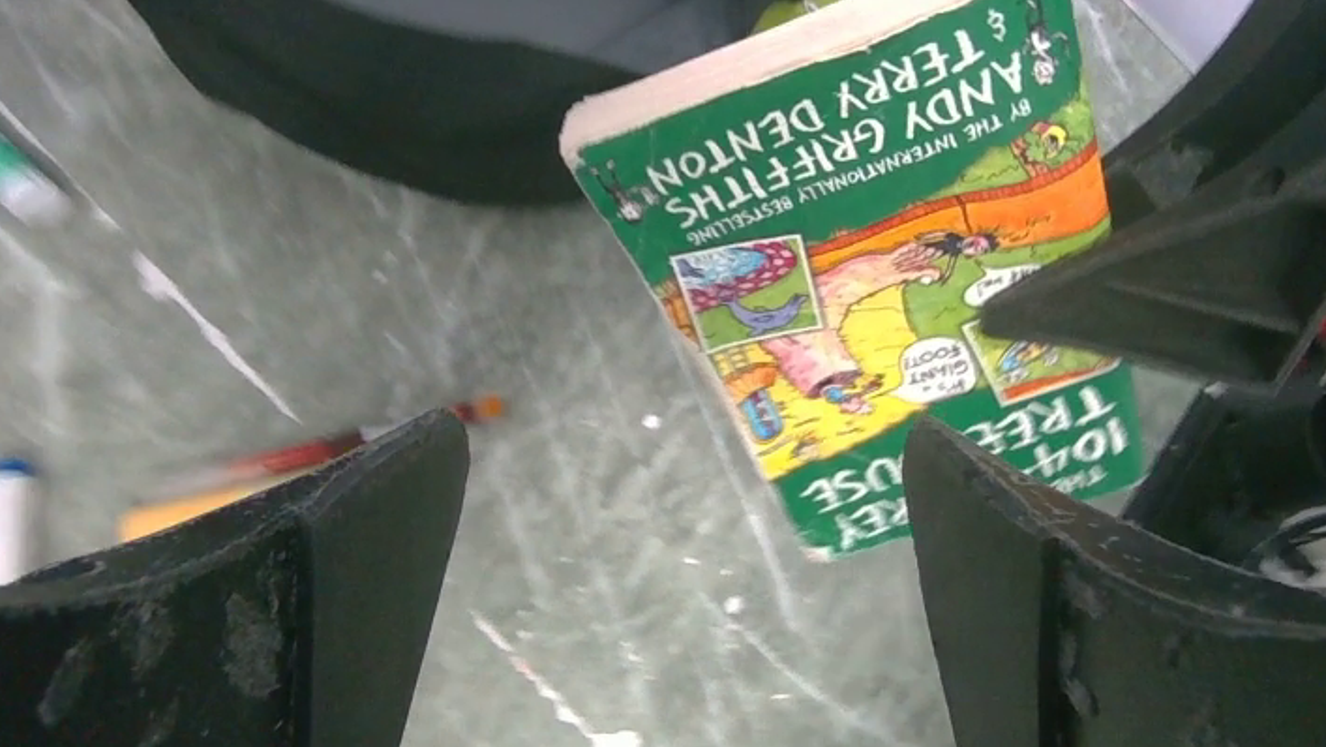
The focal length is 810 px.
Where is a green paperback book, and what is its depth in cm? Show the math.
Location: (843, 175)
Edges: (696, 354), (1104, 196)
Apparent span = sqrt((1104 - 696)**2 + (354 - 196)**2) = 438 px
True span ~ 12.1 cm
Distance from the camera = focal length * true span / apparent span = 810 * 12.1 / 438 = 22.4 cm
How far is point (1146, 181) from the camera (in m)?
0.23
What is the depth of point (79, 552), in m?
0.32
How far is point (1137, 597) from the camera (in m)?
0.07
